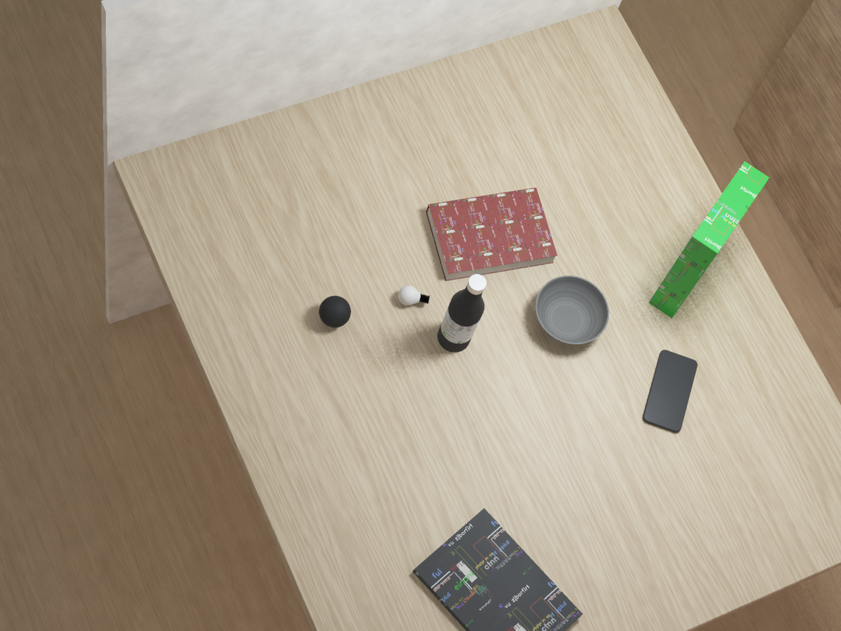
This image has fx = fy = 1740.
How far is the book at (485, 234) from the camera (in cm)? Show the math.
True size ~ 21.7 cm
Edges: (434, 243), (547, 224)
Apparent size = sqrt((547 - 434)**2 + (243 - 224)**2) = 115 px
Depth = focal length * true size / apparent size = 1740 * 21.7 / 115 = 328.3 cm
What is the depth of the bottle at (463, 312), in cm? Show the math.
True size ~ 5.8 cm
Edges: (448, 306), (479, 320)
Apparent size = sqrt((479 - 448)**2 + (320 - 306)**2) = 34 px
Depth = focal length * true size / apparent size = 1740 * 5.8 / 34 = 296.8 cm
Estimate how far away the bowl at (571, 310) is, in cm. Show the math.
True size ~ 13.2 cm
Edges: (535, 310), (608, 310)
Apparent size = 608 - 535 = 73 px
Depth = focal length * true size / apparent size = 1740 * 13.2 / 73 = 314.6 cm
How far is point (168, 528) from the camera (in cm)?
364.6
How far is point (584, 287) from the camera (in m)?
3.17
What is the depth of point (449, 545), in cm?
295.1
